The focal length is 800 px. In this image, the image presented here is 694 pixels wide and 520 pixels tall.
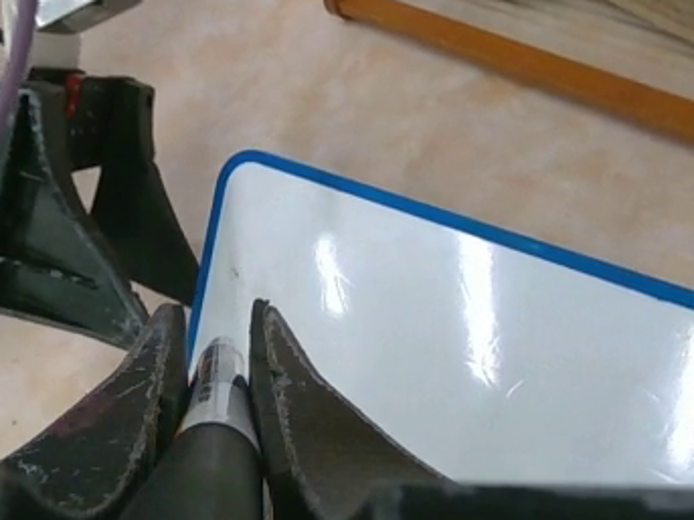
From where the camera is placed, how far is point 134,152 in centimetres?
40.3

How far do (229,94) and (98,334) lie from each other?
0.959 feet

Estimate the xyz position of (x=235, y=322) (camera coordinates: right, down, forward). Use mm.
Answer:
(-52, 29, 365)

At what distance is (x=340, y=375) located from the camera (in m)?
0.317

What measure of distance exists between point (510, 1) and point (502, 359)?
1.034ft

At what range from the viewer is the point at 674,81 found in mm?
461

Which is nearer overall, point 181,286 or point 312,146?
point 181,286

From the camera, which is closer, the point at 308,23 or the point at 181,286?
the point at 181,286

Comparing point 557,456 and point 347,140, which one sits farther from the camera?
point 347,140

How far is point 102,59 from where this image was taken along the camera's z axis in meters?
0.652

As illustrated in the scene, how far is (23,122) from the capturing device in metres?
0.305

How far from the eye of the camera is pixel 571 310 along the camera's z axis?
27.6cm

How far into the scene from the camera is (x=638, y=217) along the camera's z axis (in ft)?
1.450

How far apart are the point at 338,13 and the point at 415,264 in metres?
0.318

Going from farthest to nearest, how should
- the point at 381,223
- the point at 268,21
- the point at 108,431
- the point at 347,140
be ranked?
the point at 268,21 → the point at 347,140 → the point at 381,223 → the point at 108,431

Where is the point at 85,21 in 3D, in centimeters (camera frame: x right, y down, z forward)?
(-12.0, -11.0, 34.7)

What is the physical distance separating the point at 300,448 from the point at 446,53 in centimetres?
48.7

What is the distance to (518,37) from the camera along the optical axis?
508mm

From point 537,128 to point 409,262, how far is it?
222mm

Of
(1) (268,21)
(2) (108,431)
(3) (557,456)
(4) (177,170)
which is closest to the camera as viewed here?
(2) (108,431)

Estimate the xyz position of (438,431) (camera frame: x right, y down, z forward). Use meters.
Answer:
(0.033, 0.063, 0.303)

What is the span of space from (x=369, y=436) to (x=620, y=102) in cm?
40.7

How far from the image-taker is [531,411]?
0.939 feet
